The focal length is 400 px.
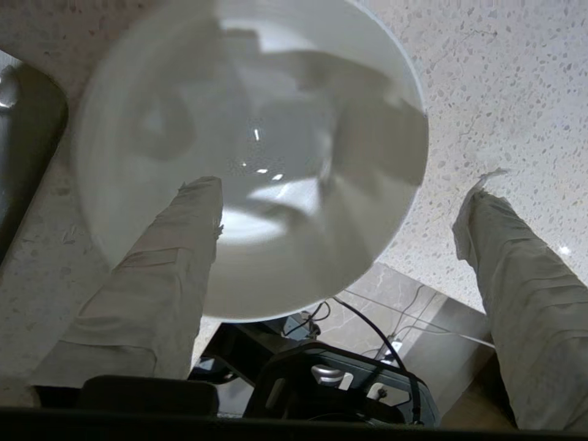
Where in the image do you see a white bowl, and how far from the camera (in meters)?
[256, 141], 0.182 meters

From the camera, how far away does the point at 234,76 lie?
0.541 feet

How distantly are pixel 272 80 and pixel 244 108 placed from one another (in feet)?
0.056

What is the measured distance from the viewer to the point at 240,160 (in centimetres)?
18.4

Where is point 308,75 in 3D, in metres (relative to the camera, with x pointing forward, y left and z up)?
(0.172, -0.006, 0.063)

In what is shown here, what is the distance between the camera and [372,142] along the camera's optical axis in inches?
7.23

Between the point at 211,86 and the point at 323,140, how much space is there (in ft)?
0.188

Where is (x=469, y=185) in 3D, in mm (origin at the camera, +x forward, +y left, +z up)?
(233, -105, 21)

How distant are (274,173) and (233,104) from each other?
38 millimetres

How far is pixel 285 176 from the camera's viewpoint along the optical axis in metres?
0.194

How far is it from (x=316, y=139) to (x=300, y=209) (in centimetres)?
3.5

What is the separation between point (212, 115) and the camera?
0.171 meters

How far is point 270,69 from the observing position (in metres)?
0.167

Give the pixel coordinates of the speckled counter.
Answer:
[525,92]

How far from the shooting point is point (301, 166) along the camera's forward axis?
193 millimetres

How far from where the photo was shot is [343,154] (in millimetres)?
191
